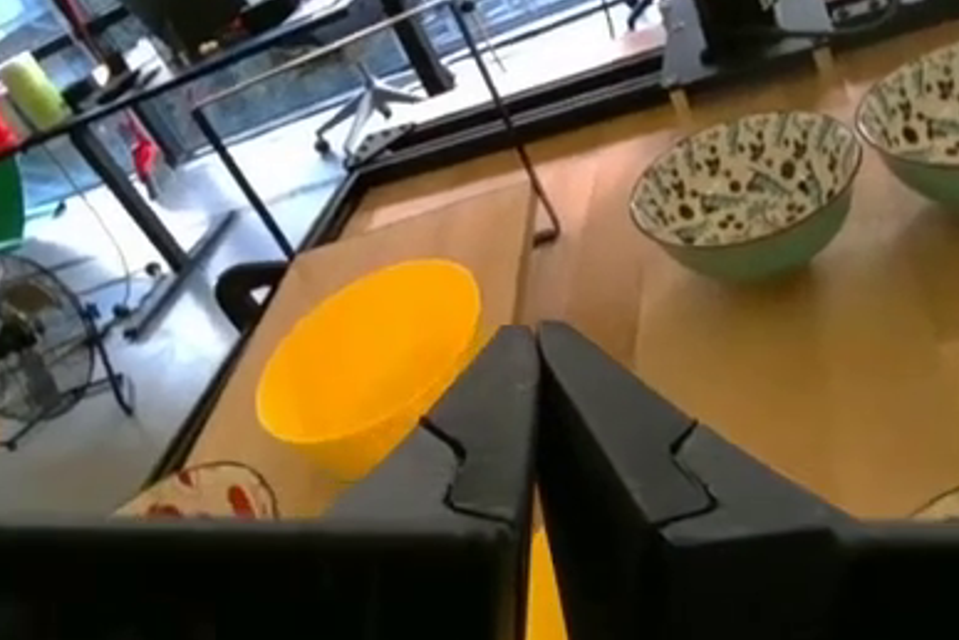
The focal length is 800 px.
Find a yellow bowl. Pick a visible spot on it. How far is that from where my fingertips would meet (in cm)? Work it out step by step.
Where the fingertips would meet: pixel (535, 364), depth: about 11.0 cm
Yellow bowl: pixel (372, 353), depth: about 43.4 cm
Forward = object depth - fingertip depth = 43.4 - 11.0 = 32.4 cm
Right of the fingertips: about -5.8 cm
Down from the fingertips: about 5.1 cm
Total distance = sqrt(forward^2 + right^2 + down^2) = sqrt(32.4^2 + (-5.8)^2 + 5.1^2) = 33.3 cm
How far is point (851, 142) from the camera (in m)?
0.423
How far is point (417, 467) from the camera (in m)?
0.066
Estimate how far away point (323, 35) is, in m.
2.204
